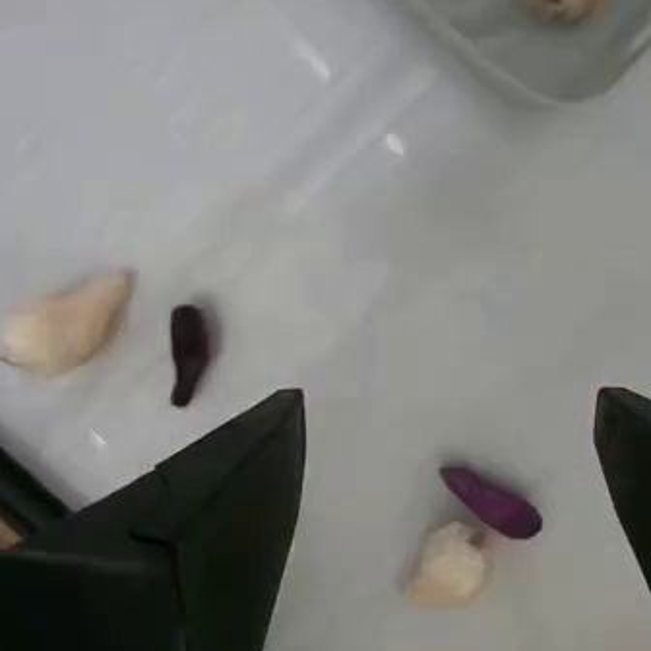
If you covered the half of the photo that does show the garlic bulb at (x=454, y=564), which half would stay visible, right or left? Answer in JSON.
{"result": "left"}

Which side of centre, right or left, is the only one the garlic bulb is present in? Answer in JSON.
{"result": "right"}

